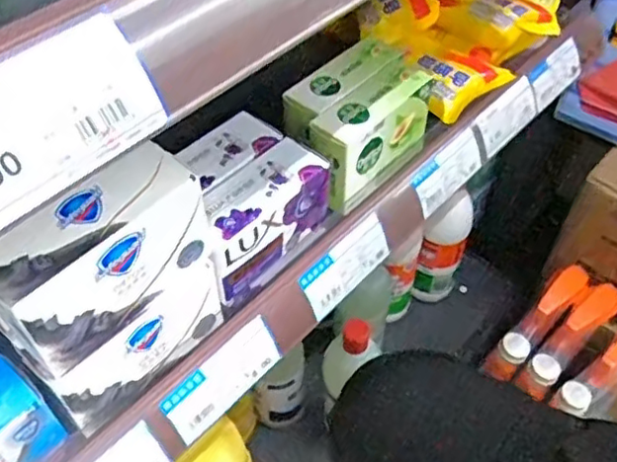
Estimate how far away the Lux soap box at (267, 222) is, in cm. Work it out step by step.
Edges: (216, 273), (329, 162)
Real size ≈ 9.6 cm
Size in pixels = sqrt((329 - 216)^2 + (273 - 162)^2) = 158 px
Focal length ≈ 650 px
Distance = focal length * real size / size in pixels = 650 * 9.6 / 158 = 39.5 cm
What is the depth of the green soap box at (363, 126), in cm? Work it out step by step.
Edges: (404, 57), (335, 211)
Real size ≈ 11.5 cm
Size in pixels = sqrt((404 - 335)^2 + (211 - 57)^2) = 169 px
Distance = focal length * real size / size in pixels = 650 * 11.5 / 169 = 44.2 cm
